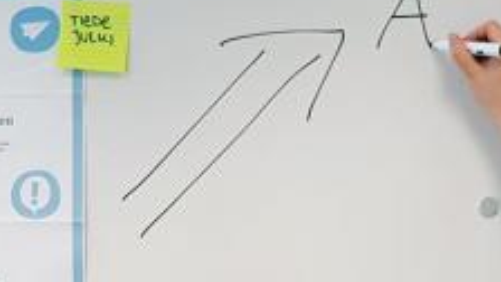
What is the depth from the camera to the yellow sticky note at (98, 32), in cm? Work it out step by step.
Edge pixels: (58, 38), (130, 38)
Actual span parallel to the image plane ≈ 10.7 cm
Span in the image = 130 - 58 = 72 px
Focal length ≈ 870 px
Depth = focal length * actual span / span in the image = 870 * 10.7 / 72 = 129.3 cm
